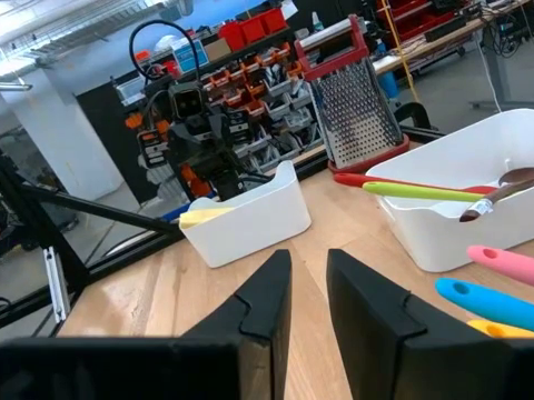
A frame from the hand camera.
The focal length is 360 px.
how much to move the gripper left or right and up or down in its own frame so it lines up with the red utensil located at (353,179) Move the gripper 7.3cm right and 5.2cm down.
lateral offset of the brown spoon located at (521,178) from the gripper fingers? Approximately 26.7cm right.
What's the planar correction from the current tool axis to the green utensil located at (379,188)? The gripper should go 9.6cm right and 5.5cm down.
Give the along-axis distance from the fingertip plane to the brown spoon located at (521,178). Roughly 28.9cm ahead of the tips.
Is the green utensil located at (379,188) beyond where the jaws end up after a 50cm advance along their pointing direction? No
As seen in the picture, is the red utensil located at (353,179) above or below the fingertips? In the picture, the red utensil located at (353,179) is above the fingertips.
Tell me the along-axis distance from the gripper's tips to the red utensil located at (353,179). Approx. 26.2cm.
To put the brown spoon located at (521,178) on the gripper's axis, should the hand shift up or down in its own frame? It's down in the gripper's frame.
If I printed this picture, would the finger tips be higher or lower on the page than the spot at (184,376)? In the picture, the finger tips appear higher than the spot at (184,376).
